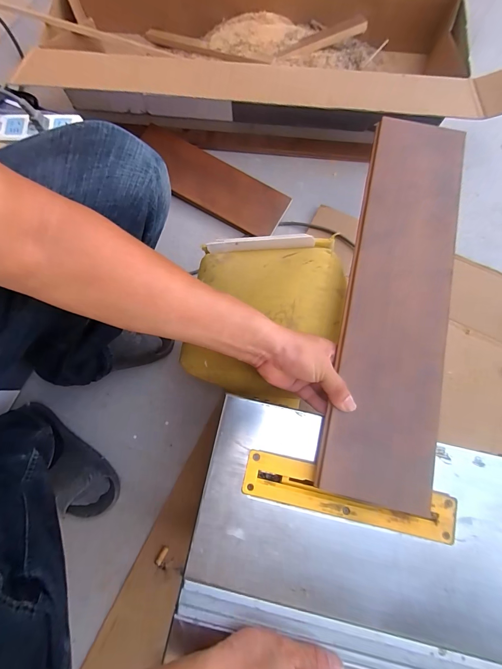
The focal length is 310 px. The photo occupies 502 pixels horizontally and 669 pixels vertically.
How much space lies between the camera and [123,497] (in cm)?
62.8

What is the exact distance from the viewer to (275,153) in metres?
0.788

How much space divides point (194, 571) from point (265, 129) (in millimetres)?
960

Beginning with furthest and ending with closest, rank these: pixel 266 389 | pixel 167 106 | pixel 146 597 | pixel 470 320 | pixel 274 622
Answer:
pixel 167 106 > pixel 470 320 > pixel 146 597 > pixel 266 389 > pixel 274 622

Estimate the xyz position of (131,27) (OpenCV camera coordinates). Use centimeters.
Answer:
(-33.5, -86.2, 87.9)

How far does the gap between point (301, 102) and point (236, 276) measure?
0.420m

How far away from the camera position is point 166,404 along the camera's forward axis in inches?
26.31

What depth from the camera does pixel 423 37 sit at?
0.836m

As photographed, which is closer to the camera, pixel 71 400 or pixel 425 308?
pixel 425 308

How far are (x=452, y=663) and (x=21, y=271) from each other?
0.576 metres

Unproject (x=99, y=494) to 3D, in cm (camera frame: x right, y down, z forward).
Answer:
(-29.5, 31.2, 61.0)

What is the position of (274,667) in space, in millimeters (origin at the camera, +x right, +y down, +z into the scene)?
(22, 316, 297)

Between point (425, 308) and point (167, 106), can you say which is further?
point (167, 106)

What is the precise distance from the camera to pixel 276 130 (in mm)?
844

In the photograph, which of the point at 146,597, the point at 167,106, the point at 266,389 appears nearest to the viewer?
the point at 266,389

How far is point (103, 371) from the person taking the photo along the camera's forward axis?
61.6 cm

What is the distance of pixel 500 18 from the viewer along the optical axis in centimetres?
86.3

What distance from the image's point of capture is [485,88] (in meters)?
0.628

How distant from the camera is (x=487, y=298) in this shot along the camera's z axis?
68.5 cm

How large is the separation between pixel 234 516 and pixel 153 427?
354 mm

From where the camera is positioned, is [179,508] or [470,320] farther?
[470,320]

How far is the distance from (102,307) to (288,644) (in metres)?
0.382

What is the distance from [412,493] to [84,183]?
470 mm
